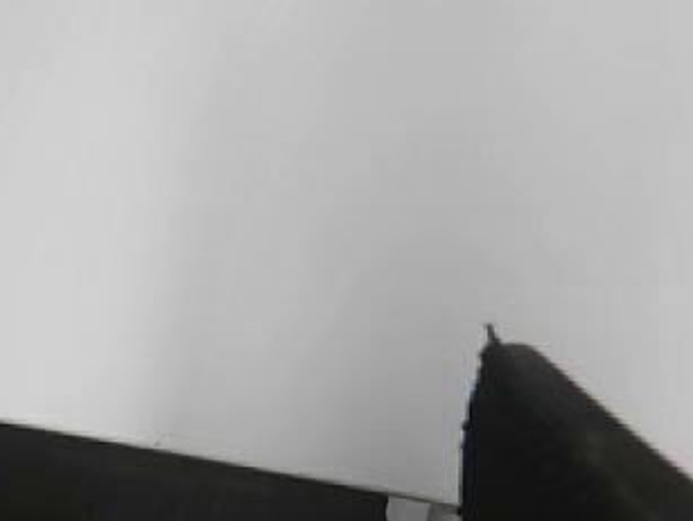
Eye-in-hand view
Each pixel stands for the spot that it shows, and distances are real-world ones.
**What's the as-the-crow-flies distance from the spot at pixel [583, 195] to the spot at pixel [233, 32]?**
107 mm.

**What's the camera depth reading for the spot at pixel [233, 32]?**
311 mm.

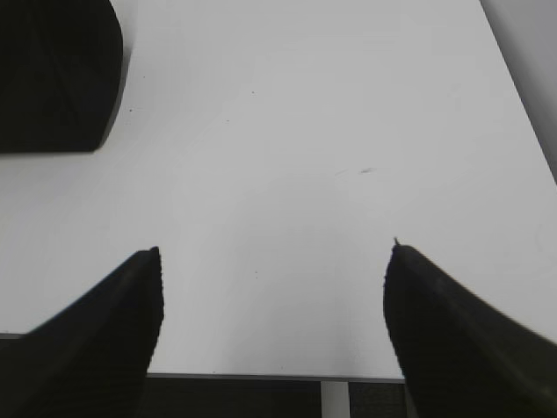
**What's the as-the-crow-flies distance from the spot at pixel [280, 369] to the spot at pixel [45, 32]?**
298 mm.

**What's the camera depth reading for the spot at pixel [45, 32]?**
317 mm.

